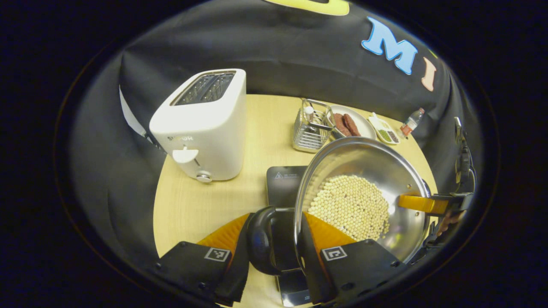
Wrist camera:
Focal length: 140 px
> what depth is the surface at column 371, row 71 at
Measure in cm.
33.5 cm
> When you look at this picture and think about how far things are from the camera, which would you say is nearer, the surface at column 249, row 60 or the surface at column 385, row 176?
The surface at column 385, row 176
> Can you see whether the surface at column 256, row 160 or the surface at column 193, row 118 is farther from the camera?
The surface at column 256, row 160
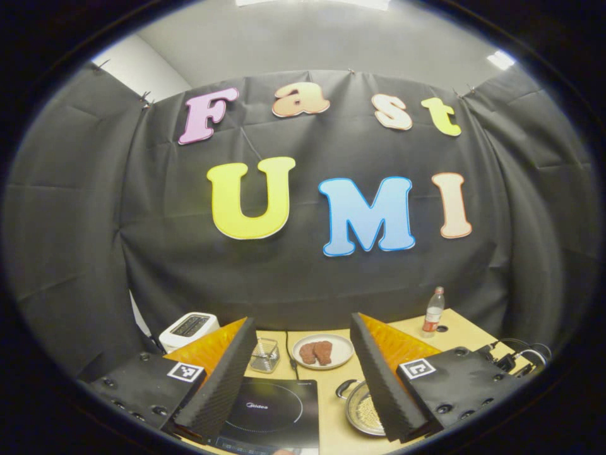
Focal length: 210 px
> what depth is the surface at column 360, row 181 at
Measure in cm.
73.2 cm
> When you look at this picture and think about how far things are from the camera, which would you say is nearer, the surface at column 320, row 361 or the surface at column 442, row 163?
The surface at column 320, row 361
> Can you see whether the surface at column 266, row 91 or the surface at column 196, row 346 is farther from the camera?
The surface at column 266, row 91
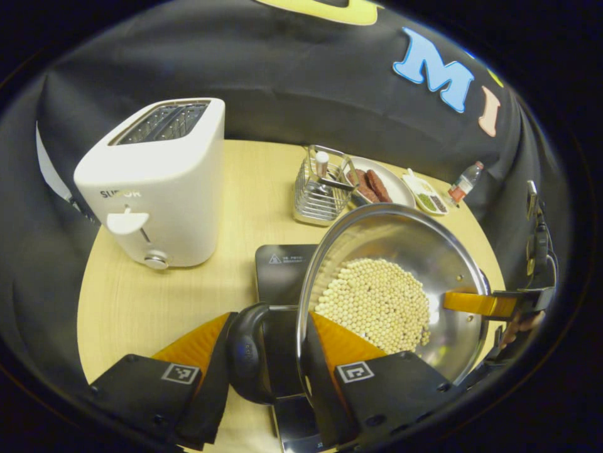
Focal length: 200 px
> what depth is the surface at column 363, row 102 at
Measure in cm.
40.3 cm
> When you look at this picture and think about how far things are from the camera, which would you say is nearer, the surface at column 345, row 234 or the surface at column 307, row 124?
The surface at column 345, row 234
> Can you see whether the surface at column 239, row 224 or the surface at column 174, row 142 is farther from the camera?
The surface at column 239, row 224
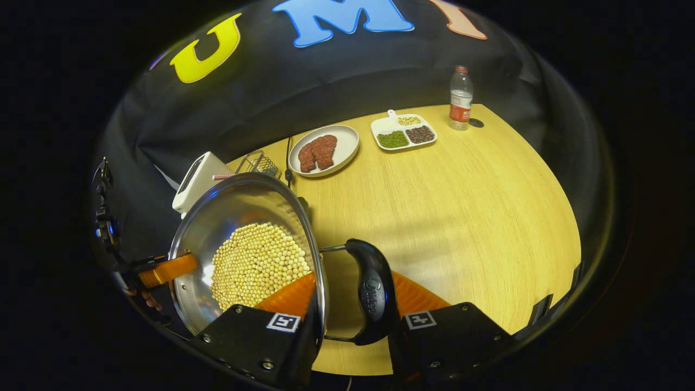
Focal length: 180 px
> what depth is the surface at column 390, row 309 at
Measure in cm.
8.0 cm
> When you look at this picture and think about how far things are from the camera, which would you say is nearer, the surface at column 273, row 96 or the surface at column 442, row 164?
The surface at column 442, row 164
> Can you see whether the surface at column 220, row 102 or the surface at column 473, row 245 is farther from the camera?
The surface at column 220, row 102
